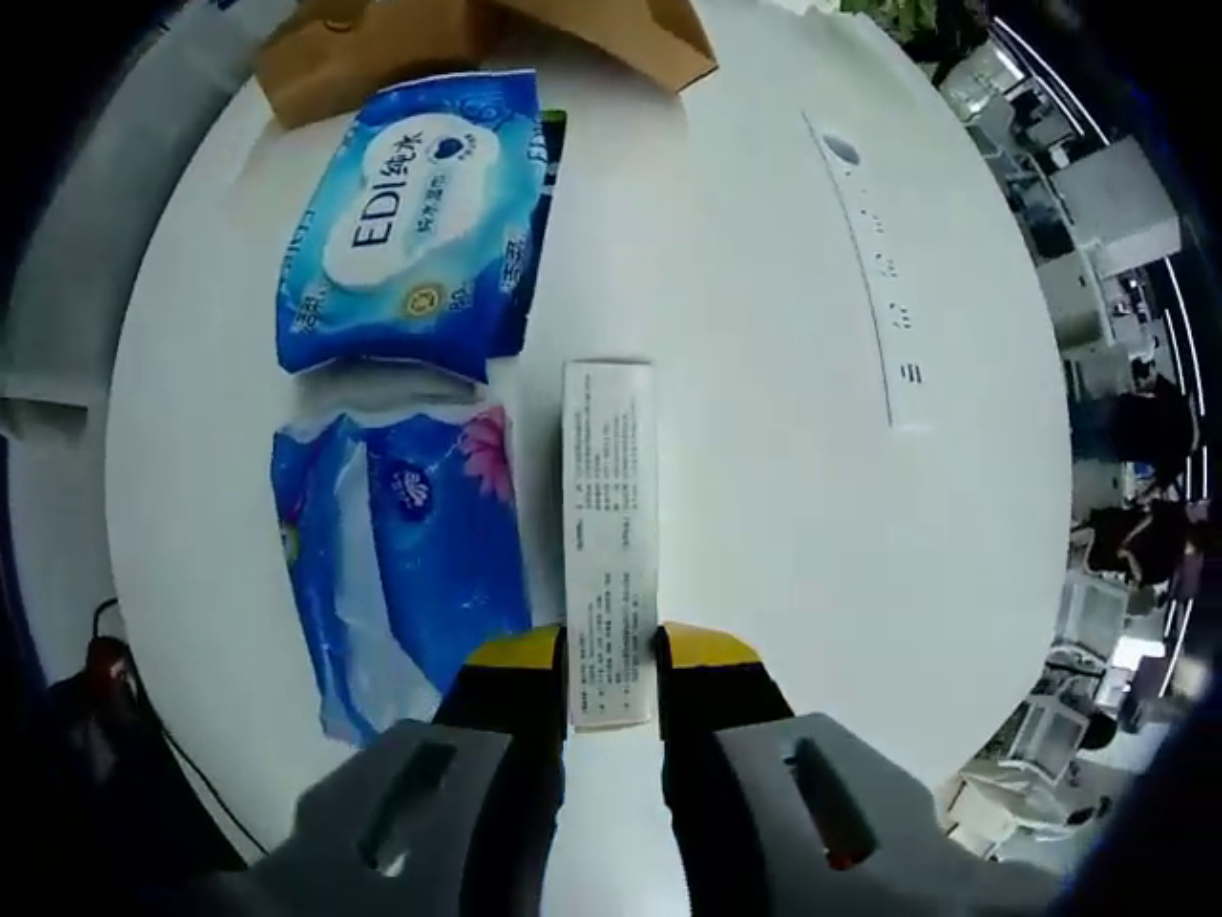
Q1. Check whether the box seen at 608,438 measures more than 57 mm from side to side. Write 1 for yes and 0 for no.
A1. 0

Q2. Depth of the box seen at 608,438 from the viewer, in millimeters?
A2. 109 mm

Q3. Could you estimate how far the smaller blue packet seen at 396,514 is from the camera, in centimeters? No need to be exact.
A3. 11 cm

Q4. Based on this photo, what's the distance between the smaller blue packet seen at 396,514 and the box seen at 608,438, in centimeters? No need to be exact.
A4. 7 cm

